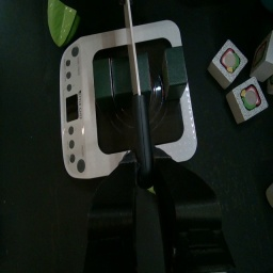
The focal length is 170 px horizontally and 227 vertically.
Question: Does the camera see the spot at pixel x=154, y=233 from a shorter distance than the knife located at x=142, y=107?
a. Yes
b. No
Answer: b

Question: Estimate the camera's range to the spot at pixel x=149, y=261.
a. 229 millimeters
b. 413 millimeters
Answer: a

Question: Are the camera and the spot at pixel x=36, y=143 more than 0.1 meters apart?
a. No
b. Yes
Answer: b

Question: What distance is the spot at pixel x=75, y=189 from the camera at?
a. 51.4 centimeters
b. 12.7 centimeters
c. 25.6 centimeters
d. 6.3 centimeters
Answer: c

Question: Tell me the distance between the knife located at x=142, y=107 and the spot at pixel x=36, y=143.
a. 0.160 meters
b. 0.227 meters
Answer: b

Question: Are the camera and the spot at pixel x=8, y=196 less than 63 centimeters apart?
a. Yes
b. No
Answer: a

